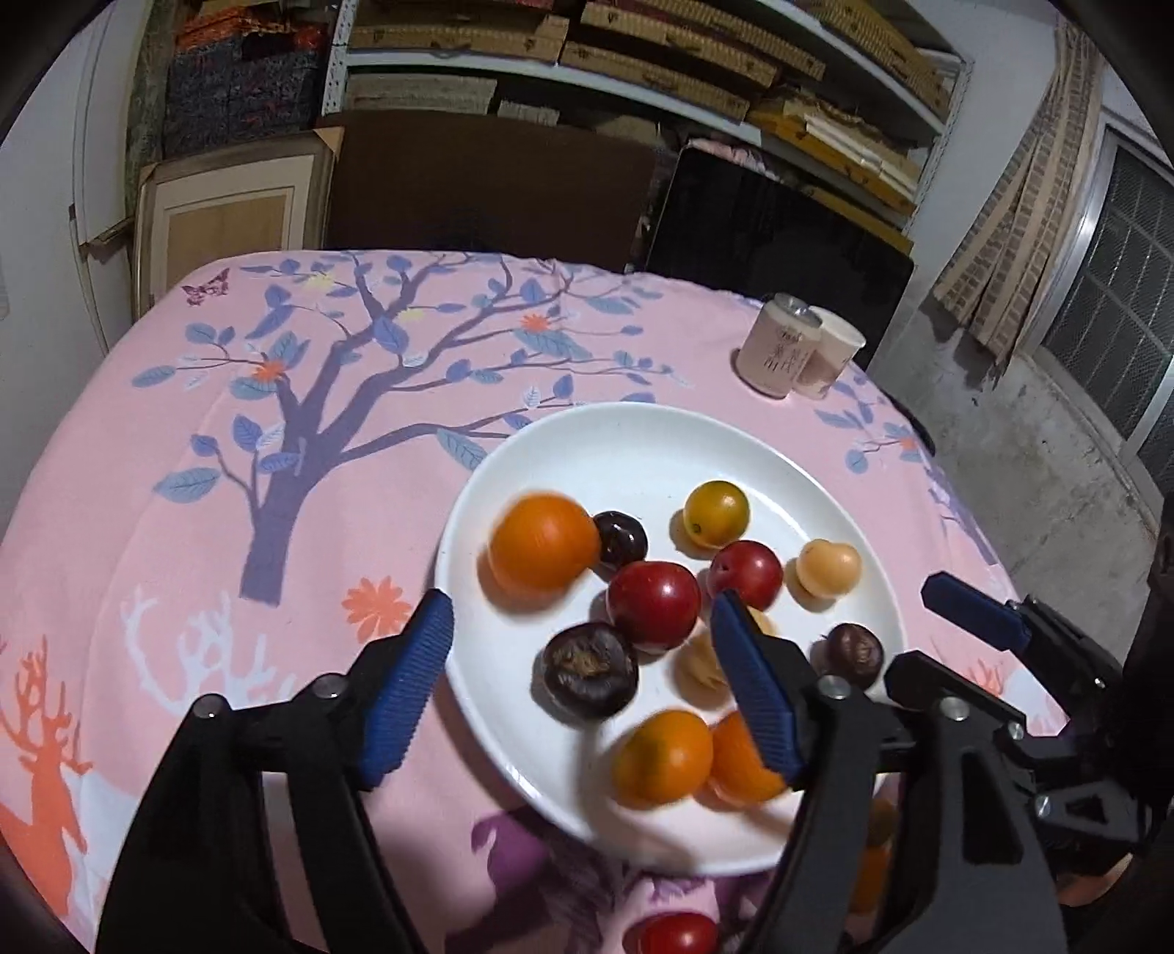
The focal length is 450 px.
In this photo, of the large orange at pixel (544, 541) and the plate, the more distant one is the plate.
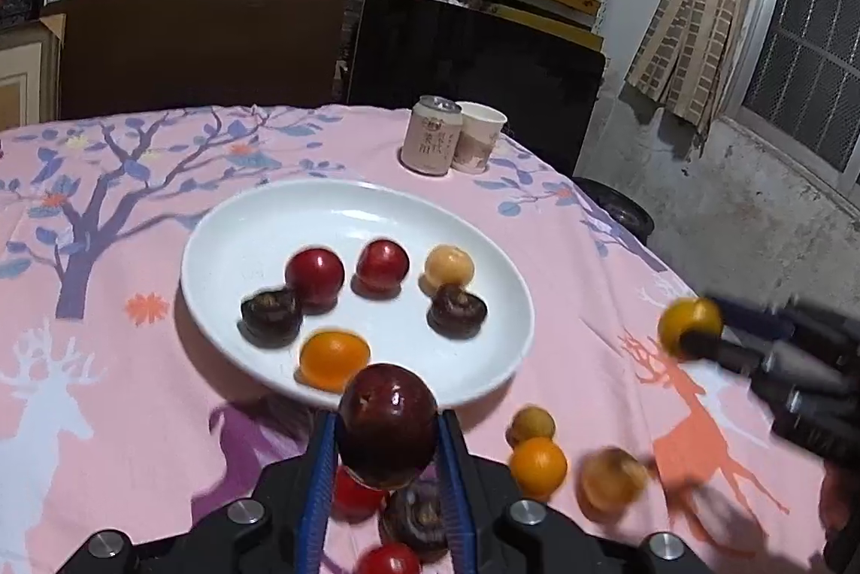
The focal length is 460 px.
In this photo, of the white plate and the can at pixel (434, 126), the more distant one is the can.
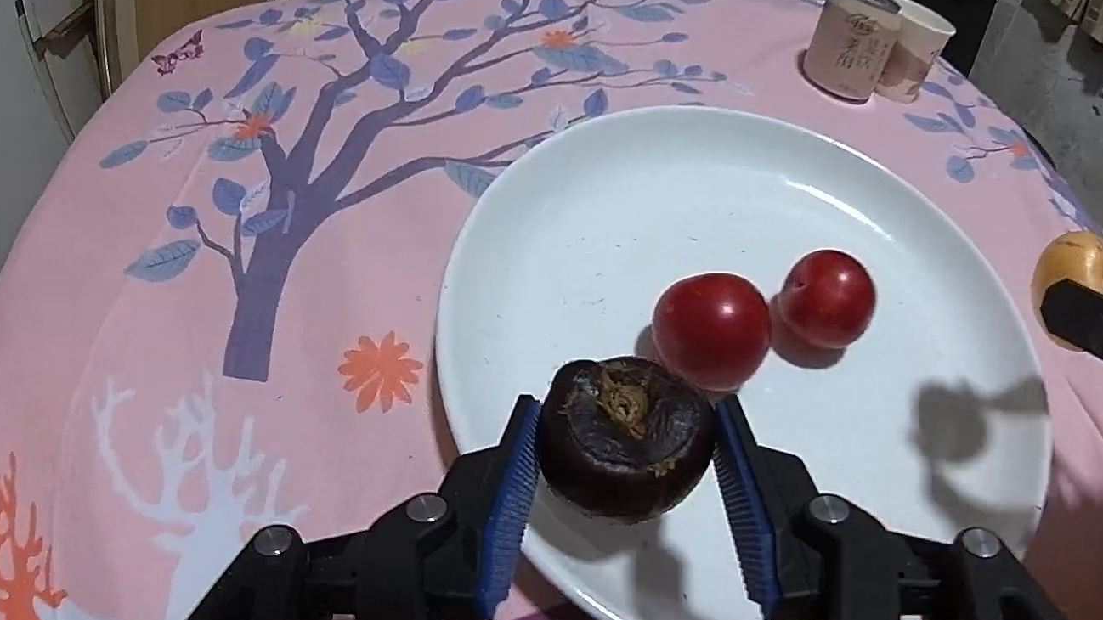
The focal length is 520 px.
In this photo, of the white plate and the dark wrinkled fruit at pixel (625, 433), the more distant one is the white plate.
